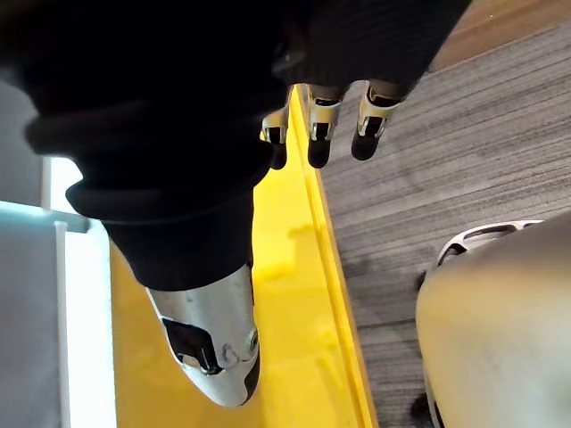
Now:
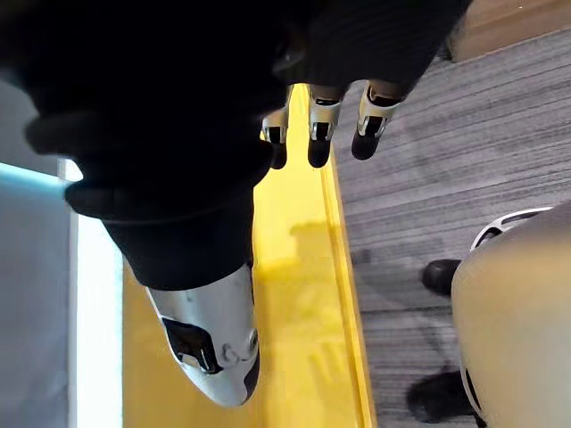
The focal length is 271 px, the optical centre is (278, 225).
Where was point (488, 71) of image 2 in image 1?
[464, 79]
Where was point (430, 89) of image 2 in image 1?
[409, 100]
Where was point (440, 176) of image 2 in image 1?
[426, 185]
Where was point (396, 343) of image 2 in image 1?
[396, 356]
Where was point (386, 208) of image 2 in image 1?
[376, 219]
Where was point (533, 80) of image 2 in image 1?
[509, 85]
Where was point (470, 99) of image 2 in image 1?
[449, 107]
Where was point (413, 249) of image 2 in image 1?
[405, 258]
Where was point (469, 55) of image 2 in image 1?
[446, 64]
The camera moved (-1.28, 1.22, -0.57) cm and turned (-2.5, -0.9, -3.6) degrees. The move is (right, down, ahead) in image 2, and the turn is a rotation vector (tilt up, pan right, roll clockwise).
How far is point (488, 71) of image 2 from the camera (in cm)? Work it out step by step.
Same point in image 1: (464, 79)
Lens distortion: small
With the camera's turn undone = (464, 79) rotated by (2.5, 0.9, 3.6) degrees = (485, 74)
Disparity in x = 485 - 488 = -3 px, too small to triangulate
Depth by eye ≈ 56.0 cm
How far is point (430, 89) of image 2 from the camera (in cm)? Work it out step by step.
Same point in image 1: (409, 100)
Lens distortion: small
With the camera's turn undone = (409, 100) rotated by (2.5, 0.9, 3.6) degrees = (425, 93)
Disparity in x = 425 - 430 = -5 px, too small to triangulate
Depth by eye ≈ 60.0 cm
